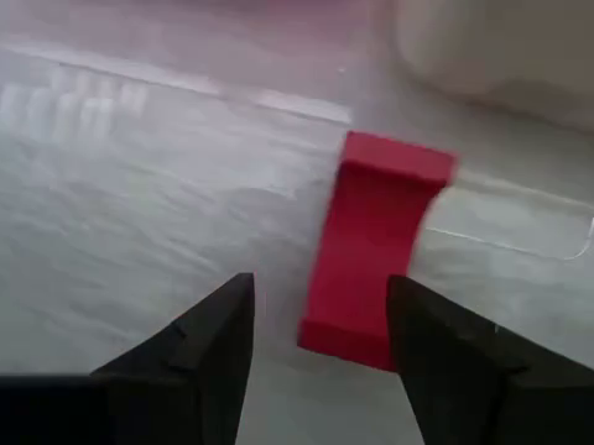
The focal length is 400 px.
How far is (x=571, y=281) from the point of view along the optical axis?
135 mm

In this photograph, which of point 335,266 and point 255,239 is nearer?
point 335,266

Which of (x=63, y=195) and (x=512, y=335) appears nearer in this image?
(x=512, y=335)

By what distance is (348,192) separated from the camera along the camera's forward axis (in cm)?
12.3

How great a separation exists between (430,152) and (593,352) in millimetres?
91

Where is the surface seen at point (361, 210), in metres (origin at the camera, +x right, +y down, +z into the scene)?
(0.020, -0.004, 0.122)

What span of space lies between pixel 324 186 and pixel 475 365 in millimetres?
86

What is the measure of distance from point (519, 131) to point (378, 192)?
5.7cm

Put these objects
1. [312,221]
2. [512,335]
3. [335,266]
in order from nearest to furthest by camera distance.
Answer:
[512,335], [335,266], [312,221]

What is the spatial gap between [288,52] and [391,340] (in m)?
0.10

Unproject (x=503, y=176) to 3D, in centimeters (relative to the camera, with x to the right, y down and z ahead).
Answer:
(6.9, -1.6, 13.7)

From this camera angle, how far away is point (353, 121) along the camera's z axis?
14.1cm

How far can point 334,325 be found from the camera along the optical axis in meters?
0.12

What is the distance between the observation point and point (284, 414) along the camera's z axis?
0.14m

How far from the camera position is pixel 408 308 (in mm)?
90

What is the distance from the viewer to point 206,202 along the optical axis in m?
0.14

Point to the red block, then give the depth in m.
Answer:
(371, 252), 0.121 m

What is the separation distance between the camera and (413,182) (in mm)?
115
